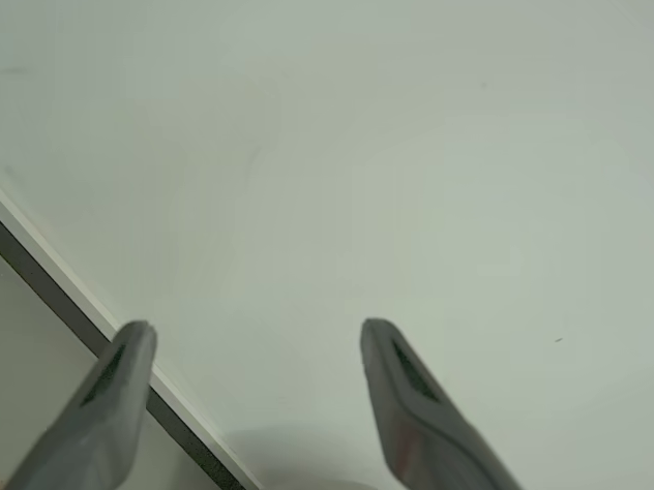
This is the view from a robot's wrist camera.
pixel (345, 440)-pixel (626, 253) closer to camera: pixel (626, 253)
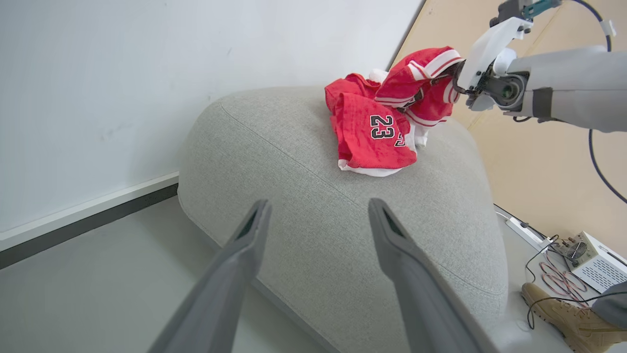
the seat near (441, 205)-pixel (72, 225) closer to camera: the seat near (441, 205)
